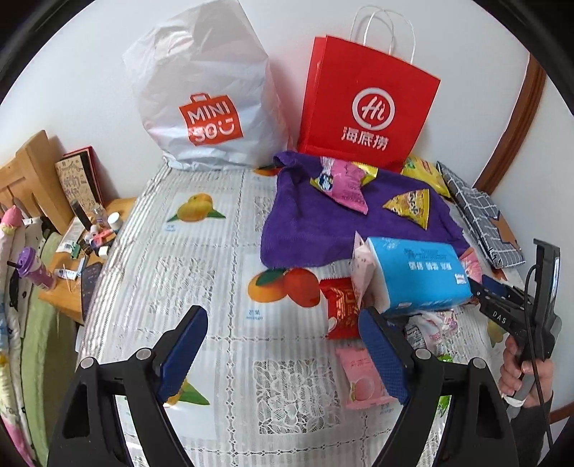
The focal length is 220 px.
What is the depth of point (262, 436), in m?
0.143
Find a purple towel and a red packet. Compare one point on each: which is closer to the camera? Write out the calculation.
Purple towel: pixel (307, 229), depth ~ 26.8 cm
Red packet: pixel (337, 291), depth ~ 22.5 cm
Compare the depths: 22.5 < 26.8
Answer: red packet
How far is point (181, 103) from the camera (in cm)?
26.0
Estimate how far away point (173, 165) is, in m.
0.364
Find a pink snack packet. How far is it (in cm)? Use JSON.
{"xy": [367, 391], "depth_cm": 15.9}
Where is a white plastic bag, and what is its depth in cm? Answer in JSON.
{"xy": [200, 73], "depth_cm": 21.1}
